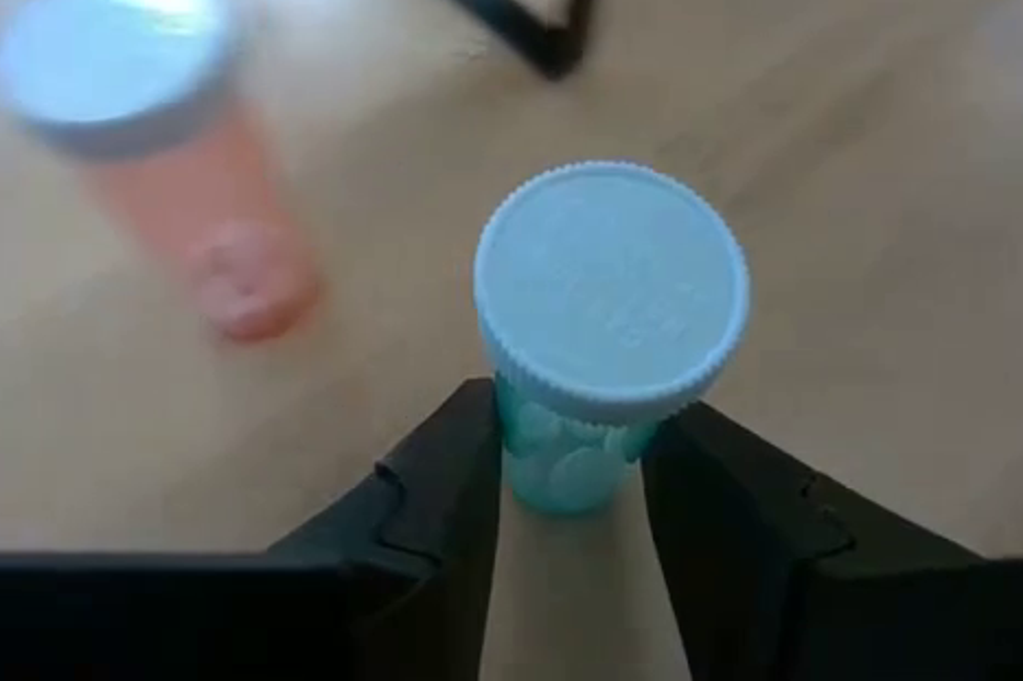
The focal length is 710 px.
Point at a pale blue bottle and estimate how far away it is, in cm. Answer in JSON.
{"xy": [612, 279], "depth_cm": 6.7}
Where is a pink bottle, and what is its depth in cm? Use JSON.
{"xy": [115, 60], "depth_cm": 7.9}
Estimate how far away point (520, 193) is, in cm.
7.2
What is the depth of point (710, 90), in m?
0.158
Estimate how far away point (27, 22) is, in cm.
8.1
